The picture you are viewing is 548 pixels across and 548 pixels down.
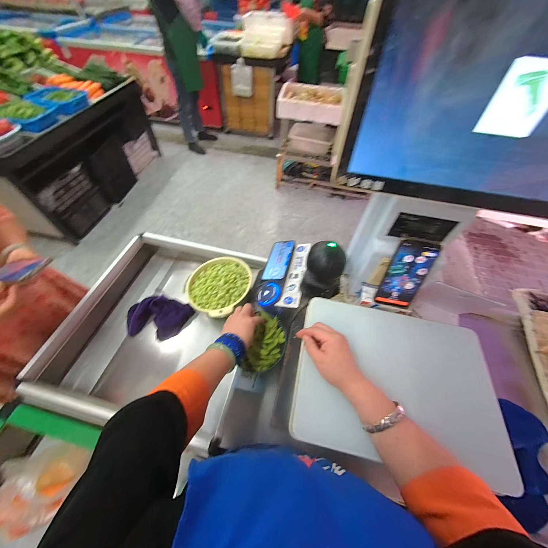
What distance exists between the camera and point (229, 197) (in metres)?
2.45

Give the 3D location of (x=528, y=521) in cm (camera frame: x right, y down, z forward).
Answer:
(49.4, 48.2, 44.9)

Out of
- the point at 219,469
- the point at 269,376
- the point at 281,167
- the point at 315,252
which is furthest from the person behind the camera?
the point at 281,167

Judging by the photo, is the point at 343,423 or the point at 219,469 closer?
the point at 219,469

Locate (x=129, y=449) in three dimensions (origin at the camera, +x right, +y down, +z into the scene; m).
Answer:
(-0.162, 0.197, 0.259)

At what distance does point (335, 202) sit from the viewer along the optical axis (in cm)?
235.7

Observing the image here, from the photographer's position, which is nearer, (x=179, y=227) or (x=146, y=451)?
(x=146, y=451)

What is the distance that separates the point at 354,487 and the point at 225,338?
0.32 metres

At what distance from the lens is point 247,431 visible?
536 millimetres

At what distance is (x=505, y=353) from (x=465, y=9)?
0.88m

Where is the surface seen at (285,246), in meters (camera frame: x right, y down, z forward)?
(0.038, -0.086, 0.732)

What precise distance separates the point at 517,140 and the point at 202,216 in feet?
7.50

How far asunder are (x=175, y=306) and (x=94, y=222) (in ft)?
6.50

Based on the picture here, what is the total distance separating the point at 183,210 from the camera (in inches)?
89.22

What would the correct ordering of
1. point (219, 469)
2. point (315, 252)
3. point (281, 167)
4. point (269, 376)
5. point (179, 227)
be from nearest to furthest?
point (219, 469)
point (315, 252)
point (269, 376)
point (179, 227)
point (281, 167)

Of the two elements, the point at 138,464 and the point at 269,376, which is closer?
the point at 138,464

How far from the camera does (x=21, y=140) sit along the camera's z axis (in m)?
1.46

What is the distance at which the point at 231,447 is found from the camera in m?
0.51

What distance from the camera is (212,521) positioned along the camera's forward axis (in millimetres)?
190

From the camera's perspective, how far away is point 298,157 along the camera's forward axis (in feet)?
7.61

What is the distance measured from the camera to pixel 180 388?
1.139 ft

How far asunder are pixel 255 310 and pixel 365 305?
29.4cm

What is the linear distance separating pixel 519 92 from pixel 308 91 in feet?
7.56
